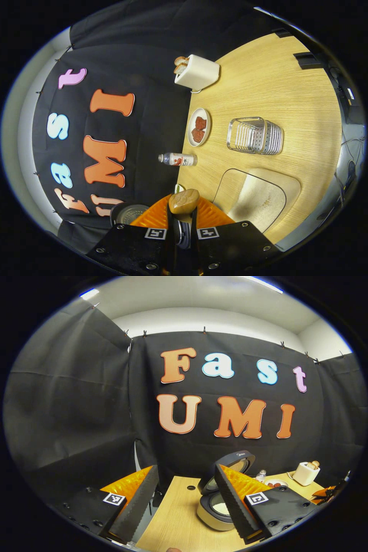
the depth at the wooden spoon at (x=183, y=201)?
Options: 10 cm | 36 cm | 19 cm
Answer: 10 cm
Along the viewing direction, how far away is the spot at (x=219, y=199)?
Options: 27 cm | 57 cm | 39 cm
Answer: 39 cm
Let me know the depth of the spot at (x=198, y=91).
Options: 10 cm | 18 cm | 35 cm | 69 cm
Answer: 69 cm
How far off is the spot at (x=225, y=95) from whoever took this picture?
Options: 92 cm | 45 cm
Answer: 45 cm
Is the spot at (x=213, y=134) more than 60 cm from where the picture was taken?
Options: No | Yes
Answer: No
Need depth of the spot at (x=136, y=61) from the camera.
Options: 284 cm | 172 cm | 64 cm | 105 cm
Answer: 64 cm
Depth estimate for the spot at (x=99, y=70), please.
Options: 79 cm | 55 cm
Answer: 55 cm
